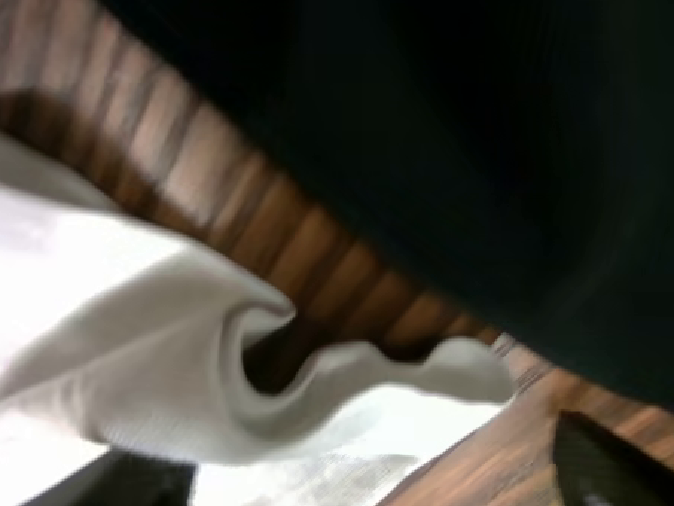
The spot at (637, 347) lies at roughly 0.080 m from the camera.
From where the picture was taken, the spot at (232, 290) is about 0.080 m away.
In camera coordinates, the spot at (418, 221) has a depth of 0.069 m.
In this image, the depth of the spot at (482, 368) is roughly 0.086 m.
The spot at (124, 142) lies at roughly 0.070 m from the camera.
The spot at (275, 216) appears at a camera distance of 0.074 m.
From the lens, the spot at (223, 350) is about 0.081 m away.
